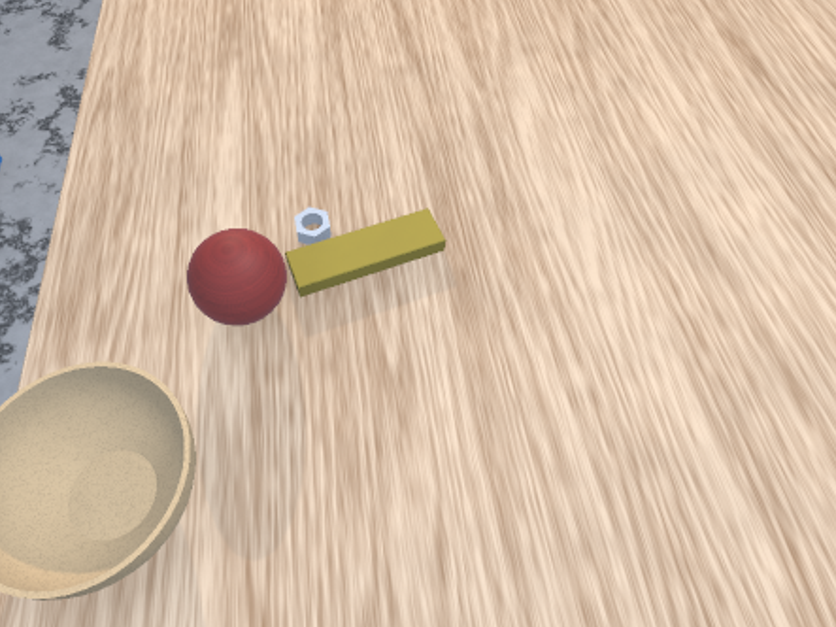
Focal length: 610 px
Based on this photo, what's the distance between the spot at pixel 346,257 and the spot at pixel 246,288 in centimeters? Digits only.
8.8
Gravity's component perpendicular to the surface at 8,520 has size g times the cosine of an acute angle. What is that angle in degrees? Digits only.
57
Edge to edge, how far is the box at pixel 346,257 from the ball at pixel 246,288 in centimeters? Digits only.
0.9
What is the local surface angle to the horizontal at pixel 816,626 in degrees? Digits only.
0
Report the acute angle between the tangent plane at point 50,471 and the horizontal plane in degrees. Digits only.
42
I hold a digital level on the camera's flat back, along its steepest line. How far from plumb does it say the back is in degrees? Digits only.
61
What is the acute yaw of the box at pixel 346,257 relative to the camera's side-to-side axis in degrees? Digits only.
23
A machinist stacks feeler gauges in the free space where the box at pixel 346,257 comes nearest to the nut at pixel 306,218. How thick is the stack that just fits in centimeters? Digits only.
0.6
